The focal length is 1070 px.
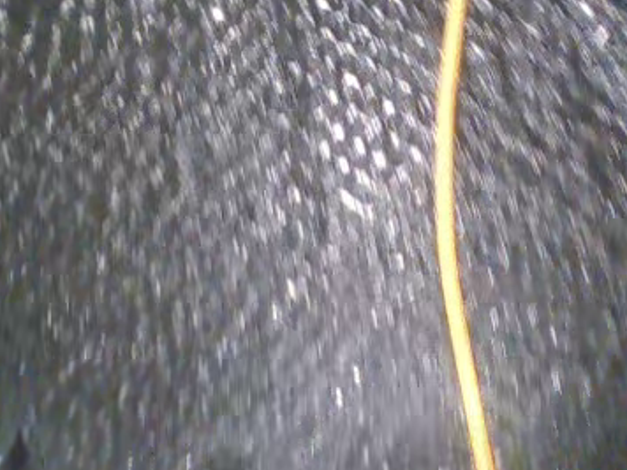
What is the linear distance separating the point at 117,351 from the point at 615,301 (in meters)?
0.164

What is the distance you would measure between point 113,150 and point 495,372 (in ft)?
0.503

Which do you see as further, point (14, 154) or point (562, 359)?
point (14, 154)

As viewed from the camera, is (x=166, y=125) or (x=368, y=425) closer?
(x=368, y=425)

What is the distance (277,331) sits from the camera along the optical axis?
35.6 cm

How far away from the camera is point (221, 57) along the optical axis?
0.388 m

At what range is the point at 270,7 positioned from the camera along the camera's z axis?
39.2 centimetres

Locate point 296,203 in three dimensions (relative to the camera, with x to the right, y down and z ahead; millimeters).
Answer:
(-6, -11, 369)

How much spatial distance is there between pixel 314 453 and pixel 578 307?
9.8 cm

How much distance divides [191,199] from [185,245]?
0.055ft

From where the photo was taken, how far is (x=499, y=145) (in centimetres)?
36.9

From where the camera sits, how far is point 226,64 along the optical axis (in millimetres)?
387

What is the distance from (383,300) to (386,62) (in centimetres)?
8.7

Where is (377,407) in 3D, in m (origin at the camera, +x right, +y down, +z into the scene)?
(0.021, 0.055, 0.345)

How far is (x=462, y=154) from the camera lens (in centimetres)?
36.9

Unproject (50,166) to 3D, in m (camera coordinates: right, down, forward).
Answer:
(-0.093, -0.024, 0.381)

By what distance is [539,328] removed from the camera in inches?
13.70

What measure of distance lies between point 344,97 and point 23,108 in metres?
0.115

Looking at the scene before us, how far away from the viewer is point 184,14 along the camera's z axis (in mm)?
394

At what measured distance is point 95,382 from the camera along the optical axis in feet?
1.166

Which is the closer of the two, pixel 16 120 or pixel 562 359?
pixel 562 359
